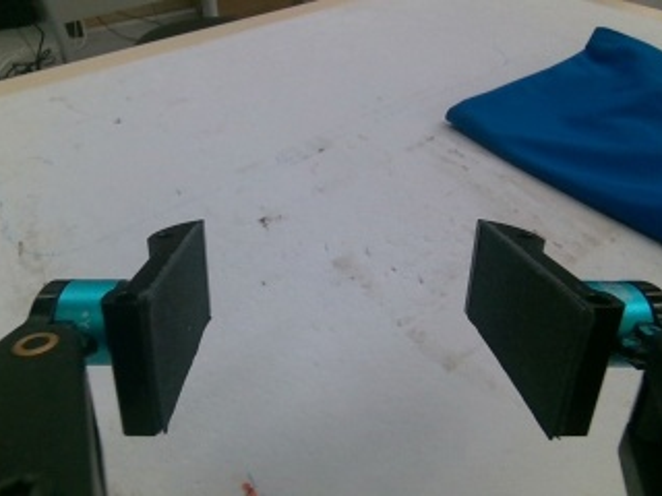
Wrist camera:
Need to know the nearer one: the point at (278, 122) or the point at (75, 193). The point at (75, 193) is in front.
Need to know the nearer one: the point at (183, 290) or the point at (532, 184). The point at (183, 290) is in front.
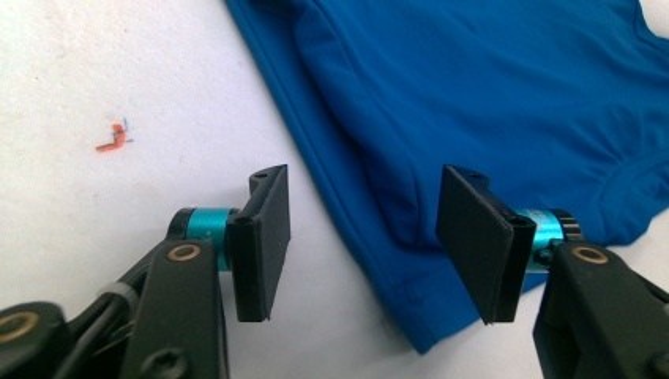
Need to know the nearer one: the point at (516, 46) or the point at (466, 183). The point at (466, 183) is in front.
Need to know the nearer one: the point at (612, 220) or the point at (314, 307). The point at (314, 307) is in front.
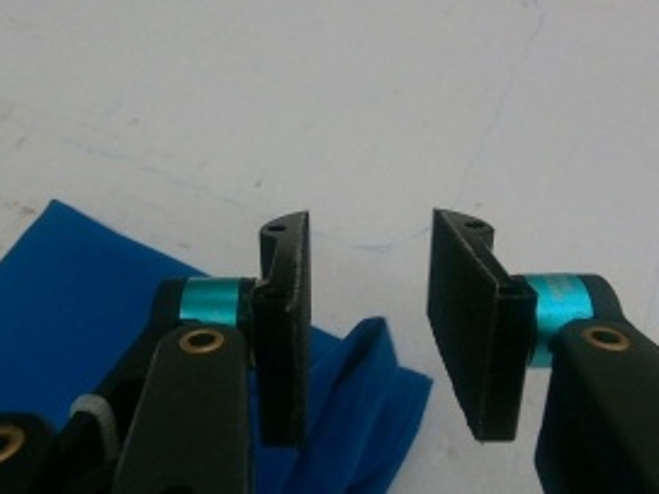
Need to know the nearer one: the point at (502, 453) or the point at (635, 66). The point at (502, 453) is in front.
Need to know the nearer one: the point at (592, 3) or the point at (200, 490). The point at (200, 490) is in front.
